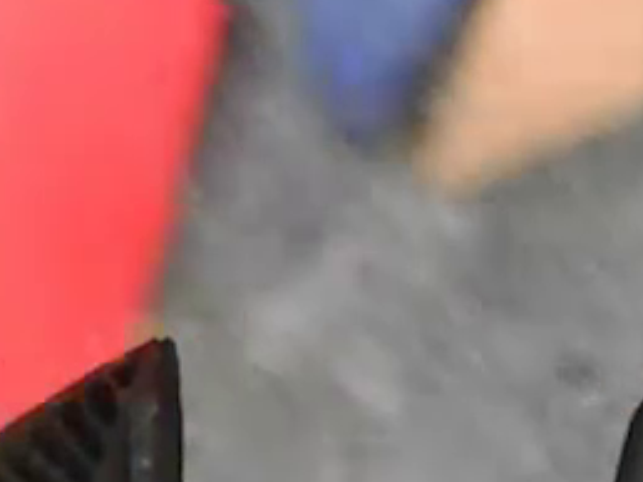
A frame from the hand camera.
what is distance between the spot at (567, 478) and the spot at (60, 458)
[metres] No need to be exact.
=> ~0.08 m
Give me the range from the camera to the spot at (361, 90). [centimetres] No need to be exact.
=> That's 12 cm.
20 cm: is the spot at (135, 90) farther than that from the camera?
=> Nope
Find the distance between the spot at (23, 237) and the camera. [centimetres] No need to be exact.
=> About 12 cm.
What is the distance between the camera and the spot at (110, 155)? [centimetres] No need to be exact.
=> Close to 12 cm.
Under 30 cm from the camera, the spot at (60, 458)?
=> Yep
